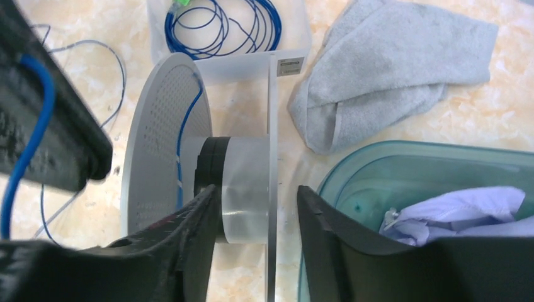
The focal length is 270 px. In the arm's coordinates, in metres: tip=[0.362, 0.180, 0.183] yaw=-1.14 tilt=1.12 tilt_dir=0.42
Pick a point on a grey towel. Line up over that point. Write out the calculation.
Grey towel: pixel (405, 48)
Spot straight below the gripper: (260, 207)
Error right in the image ≈ 0.163 m
Error up in the image ≈ 0.172 m
Image right, in the arm's axes = (cos(yaw), sin(yaw)) = (cos(-1.14), sin(-1.14)) = (0.418, -0.909)
Image up, in the arm's axes = (-sin(yaw), cos(yaw)) = (0.909, 0.418)
Move = error right × image right + error up × image up = 0.163 × (0.418, -0.909) + 0.172 × (0.909, 0.418) = (0.224, -0.076) m
New position = tip + move = (0.362, 0.180) + (0.224, -0.076) = (0.586, 0.104) m
Length of the move = √(0.224² + (-0.076)²) = 0.237 m
Lined up already (within 0.02 m)? 0.237 ≥ 0.02, so no
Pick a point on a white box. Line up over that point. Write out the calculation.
White box: pixel (236, 67)
Spot straight below the gripper: (260, 207)
Error right in the image ≈ -0.027 m
Error up in the image ≈ 0.151 m
Image right, in the arm's axes = (cos(yaw), sin(yaw)) = (cos(-1.14), sin(-1.14)) = (0.418, -0.909)
Image up, in the arm's axes = (-sin(yaw), cos(yaw)) = (0.909, 0.418)
Move = error right × image right + error up × image up = -0.027 × (0.418, -0.909) + 0.151 × (0.909, 0.418) = (0.126, 0.088) m
New position = tip + move = (0.362, 0.180) + (0.126, 0.088) = (0.488, 0.268) m
Length of the move = √(0.126² + 0.088²) = 0.154 m
Lined up already (within 0.02 m)? 0.154 ≥ 0.02, so no
